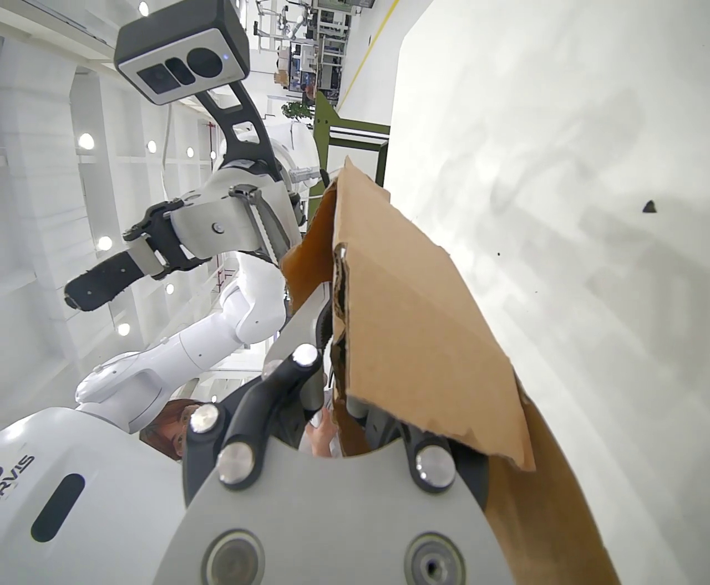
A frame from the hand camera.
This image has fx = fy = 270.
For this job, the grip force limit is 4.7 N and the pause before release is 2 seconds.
Which is the far one, the creased brown cardboard carton @ 410,333 or point 371,165?
point 371,165
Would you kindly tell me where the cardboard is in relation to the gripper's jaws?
The cardboard is between the gripper's jaws.
Identify the one closer to the camera: point 162,455 or point 432,476.
point 432,476
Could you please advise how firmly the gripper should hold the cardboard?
Gently, to avoid crushing it
What's the camera's distance to point 116,390 (centimetres)? Roughly is fine.
42 cm
Hey, which is nearer the camera, point 508,191 or point 563,127?
point 563,127
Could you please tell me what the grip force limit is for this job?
The grip force limit is 4.7 N.
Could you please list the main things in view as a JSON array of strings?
["cardboard", "robot gripper", "robot arm", "camera", "white table", "person", "ceiling lights"]
